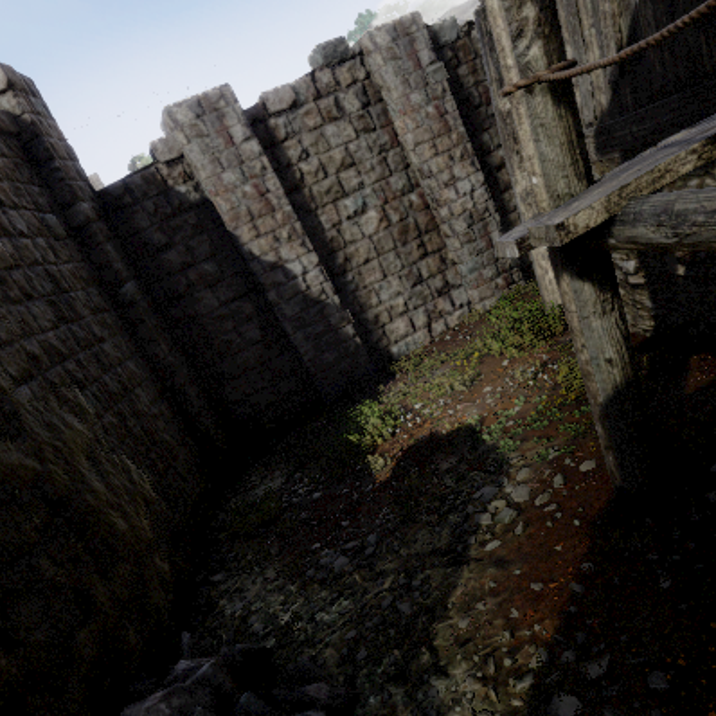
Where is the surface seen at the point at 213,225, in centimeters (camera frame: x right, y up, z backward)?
(-282, 256, -1166)

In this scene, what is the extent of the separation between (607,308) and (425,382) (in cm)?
593

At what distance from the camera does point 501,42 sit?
394 centimetres

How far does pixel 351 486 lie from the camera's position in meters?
8.10

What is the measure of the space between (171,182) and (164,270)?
5.42 ft

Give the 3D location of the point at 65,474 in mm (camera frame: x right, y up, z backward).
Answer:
(-3064, -1236, -6102)

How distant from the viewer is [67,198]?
9.84 m

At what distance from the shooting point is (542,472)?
6.11 metres

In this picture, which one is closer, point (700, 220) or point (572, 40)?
point (700, 220)

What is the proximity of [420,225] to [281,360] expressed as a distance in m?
4.33

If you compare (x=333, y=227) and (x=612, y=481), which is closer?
(x=612, y=481)

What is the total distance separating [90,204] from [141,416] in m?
4.07

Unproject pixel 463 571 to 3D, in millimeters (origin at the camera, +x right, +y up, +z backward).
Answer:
(991, -1994, -5200)

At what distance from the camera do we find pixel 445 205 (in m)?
12.8

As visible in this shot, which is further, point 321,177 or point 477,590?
point 321,177

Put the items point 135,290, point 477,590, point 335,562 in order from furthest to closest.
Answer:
point 135,290
point 335,562
point 477,590

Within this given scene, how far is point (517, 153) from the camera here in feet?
29.8

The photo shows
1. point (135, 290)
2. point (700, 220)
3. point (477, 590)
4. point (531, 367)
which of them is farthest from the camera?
point (135, 290)

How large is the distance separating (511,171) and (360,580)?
6774mm

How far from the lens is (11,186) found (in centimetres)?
847

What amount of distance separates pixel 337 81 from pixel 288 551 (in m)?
9.50

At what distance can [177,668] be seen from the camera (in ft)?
15.7

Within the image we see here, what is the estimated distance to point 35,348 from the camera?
6896 mm
